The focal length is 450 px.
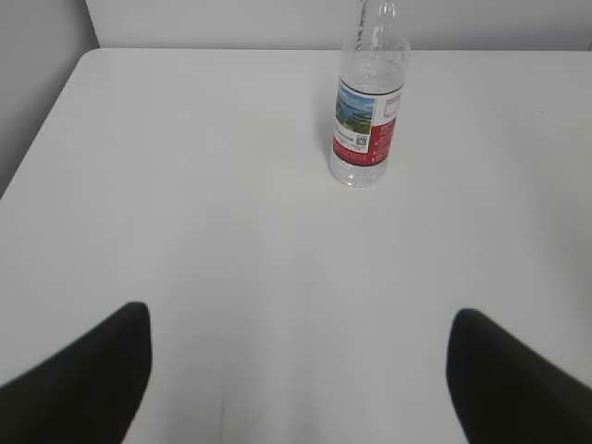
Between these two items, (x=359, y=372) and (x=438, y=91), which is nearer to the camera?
(x=359, y=372)

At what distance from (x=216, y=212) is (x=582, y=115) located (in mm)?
484

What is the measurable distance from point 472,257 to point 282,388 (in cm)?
21.7

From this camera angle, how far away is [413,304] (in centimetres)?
39.7

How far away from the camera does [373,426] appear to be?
0.33m

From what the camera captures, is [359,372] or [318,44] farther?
[318,44]

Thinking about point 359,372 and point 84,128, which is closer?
point 359,372

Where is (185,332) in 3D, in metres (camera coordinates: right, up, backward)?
(-0.091, -0.103, -0.376)

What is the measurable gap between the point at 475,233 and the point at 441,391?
0.17 meters

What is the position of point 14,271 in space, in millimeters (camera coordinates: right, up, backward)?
(-255, -58, -415)

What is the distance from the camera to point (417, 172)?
0.52 m

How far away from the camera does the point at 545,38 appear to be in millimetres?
756

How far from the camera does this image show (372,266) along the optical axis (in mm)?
424

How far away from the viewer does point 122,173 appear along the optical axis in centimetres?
50.9

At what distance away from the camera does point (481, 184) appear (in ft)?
1.65

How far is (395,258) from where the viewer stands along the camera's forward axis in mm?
432

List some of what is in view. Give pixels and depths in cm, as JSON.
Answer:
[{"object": "bottle", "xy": [370, 121], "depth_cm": 42.7}]

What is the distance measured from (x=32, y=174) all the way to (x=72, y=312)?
0.20m
